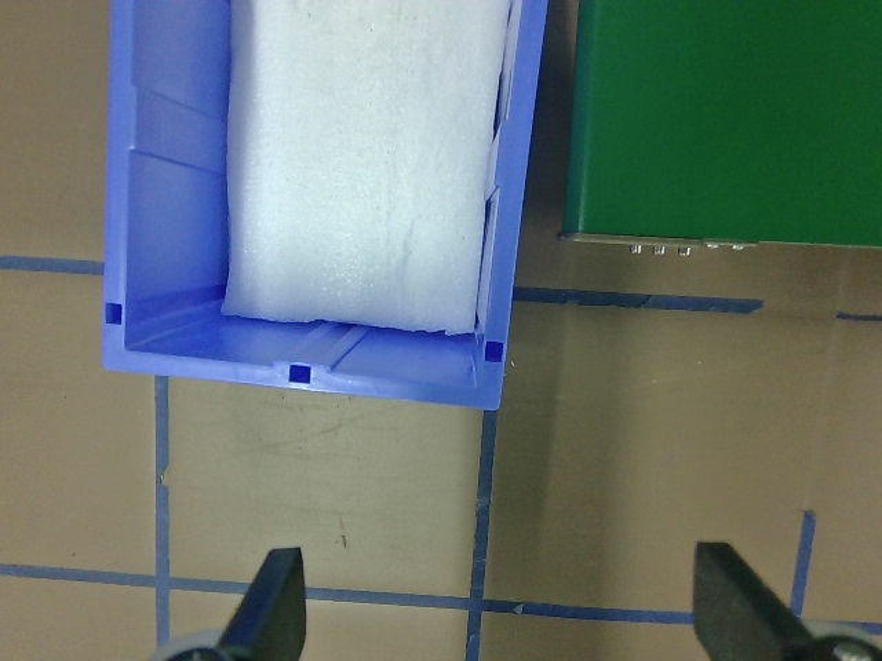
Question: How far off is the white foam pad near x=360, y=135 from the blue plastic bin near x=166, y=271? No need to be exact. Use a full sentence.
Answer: As the crow flies, the blue plastic bin near x=166, y=271 to the white foam pad near x=360, y=135 is 144 millimeters.

